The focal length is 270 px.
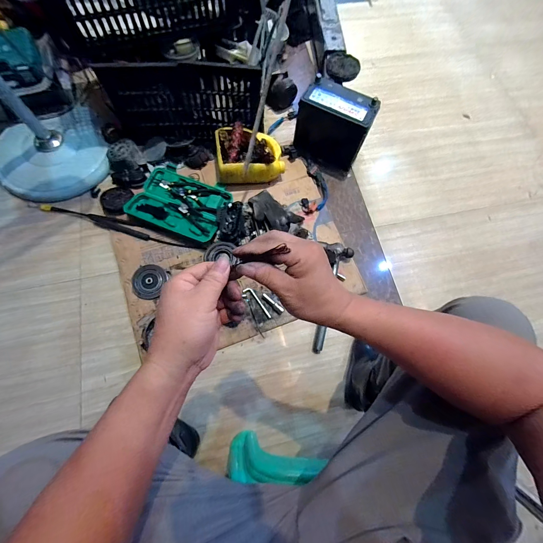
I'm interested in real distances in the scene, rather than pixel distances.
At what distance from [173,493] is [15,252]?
0.924 meters

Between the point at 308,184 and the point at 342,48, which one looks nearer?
the point at 308,184

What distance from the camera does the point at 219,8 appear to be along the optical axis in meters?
0.759

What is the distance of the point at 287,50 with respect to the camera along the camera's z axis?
1160 mm

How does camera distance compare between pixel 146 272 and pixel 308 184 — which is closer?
pixel 146 272

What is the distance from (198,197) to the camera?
2.968ft

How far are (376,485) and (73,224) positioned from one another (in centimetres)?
103.9

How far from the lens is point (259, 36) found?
80.8cm

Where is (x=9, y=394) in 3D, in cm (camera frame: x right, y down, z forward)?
(-63.4, 29.8, 65.6)

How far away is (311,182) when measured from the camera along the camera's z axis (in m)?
0.957

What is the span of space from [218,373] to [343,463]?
0.452 meters

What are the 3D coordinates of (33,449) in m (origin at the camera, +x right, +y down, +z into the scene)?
(-0.261, 0.195, 0.297)

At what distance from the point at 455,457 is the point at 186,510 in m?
0.331

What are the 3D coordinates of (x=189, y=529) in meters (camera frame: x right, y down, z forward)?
(-0.096, 0.303, 0.318)

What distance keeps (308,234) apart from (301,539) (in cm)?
72.8

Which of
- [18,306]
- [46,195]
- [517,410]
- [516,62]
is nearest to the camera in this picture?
[517,410]

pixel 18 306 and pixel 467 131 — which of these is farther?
pixel 467 131

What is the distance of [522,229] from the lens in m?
0.962

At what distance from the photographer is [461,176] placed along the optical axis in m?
1.032

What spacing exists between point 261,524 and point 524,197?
4.259ft

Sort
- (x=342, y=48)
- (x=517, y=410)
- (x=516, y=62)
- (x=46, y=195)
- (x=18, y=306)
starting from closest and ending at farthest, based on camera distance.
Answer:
(x=517, y=410), (x=18, y=306), (x=46, y=195), (x=342, y=48), (x=516, y=62)

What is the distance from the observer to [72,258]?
0.844m

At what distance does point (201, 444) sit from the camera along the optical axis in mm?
694
